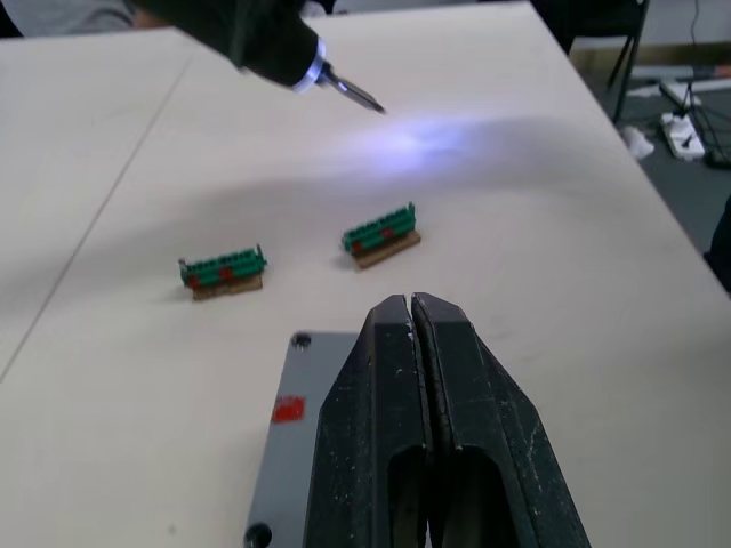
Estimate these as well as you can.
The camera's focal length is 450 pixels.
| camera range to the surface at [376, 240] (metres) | 0.276 |
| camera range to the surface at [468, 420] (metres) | 0.060 |
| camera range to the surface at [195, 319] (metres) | 0.256 |
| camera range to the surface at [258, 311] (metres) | 0.256 |
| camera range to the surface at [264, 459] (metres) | 0.148 |
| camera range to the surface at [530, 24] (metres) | 0.521 |
